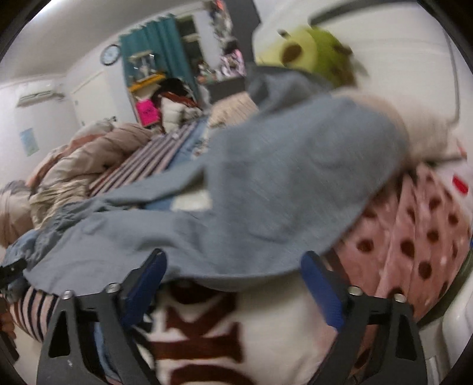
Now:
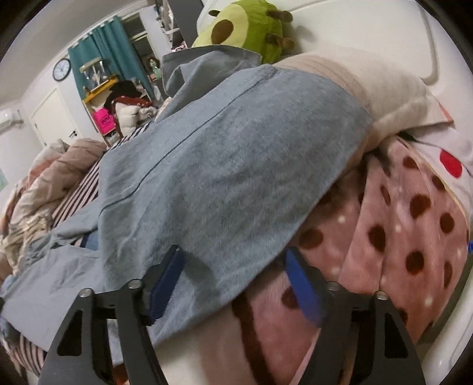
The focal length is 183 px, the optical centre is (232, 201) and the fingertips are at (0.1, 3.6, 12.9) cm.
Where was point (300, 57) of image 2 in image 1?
[365, 94]
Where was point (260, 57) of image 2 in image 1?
[332, 85]
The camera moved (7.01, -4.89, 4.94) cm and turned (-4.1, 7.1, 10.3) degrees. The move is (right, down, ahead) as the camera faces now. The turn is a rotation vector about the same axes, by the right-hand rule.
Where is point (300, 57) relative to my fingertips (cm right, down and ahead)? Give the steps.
In image 1: (365, 94)
Lens distortion: too large to triangulate
Estimated depth ≈ 14.4 cm
Right of the camera ≈ 7.6 cm
Down from the camera ≈ -15.9 cm
From the fingertips = (right, down, depth) - fingertips = (7.6, -15.9, 14.4) - (0.1, 3.6, 12.9) = (7.5, -19.5, 1.5) cm
Would the fingertips close on that exact spot? no
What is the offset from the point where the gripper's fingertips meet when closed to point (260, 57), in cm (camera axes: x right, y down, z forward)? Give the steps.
In image 1: (332, 85)
Lens distortion: too large to triangulate
Estimated depth ≈ 20.4 cm
Right of the camera ≈ 4.2 cm
Down from the camera ≈ -21.2 cm
From the fingertips = (right, down, depth) - fingertips = (4.2, -21.2, 20.4) - (0.1, 3.6, 12.9) = (4.1, -24.8, 7.5) cm
Would the fingertips close on that exact spot? no
